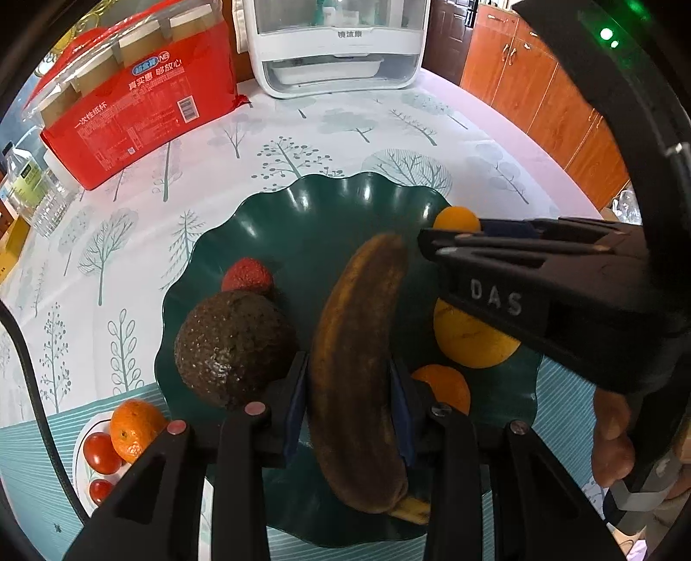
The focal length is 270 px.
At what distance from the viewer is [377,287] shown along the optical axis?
0.380 feet

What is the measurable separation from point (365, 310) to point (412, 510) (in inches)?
3.85

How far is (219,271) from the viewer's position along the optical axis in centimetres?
16.2

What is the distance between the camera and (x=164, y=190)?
0.23m

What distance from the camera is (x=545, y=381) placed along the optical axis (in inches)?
5.75

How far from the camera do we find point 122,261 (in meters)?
0.19

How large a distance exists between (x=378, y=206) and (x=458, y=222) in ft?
0.22

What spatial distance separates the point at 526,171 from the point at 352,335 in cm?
31.8

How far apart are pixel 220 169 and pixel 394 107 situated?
24.2cm

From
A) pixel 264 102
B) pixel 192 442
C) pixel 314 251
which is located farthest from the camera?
pixel 264 102

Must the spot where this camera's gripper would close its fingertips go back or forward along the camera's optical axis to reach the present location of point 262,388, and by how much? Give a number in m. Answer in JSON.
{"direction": "back", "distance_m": 0.025}

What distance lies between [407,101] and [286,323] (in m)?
0.37

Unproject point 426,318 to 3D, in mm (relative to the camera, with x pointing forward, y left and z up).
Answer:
(158, -51, -16)

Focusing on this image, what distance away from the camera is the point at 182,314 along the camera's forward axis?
0.14m

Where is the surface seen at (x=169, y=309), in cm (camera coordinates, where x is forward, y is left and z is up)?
(14.1, 11.0, -1.1)

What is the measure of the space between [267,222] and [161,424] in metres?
0.15

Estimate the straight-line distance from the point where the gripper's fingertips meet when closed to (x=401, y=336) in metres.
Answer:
0.04

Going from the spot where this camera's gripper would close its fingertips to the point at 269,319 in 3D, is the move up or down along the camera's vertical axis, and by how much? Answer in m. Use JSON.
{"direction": "up", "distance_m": 0.023}

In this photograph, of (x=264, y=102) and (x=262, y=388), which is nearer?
(x=262, y=388)

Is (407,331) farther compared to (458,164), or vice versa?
(458,164)

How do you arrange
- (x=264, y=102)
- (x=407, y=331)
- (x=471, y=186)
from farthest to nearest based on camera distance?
(x=264, y=102) → (x=471, y=186) → (x=407, y=331)

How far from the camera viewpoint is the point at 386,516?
100 millimetres

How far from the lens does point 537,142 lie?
44.43 inches

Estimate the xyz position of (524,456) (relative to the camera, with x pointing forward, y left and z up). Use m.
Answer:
(0.050, -0.050, -0.045)

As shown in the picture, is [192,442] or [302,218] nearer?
[192,442]

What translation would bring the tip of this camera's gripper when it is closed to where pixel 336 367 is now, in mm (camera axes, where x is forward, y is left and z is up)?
(-35, 3, 7)

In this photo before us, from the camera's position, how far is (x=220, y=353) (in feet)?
0.33
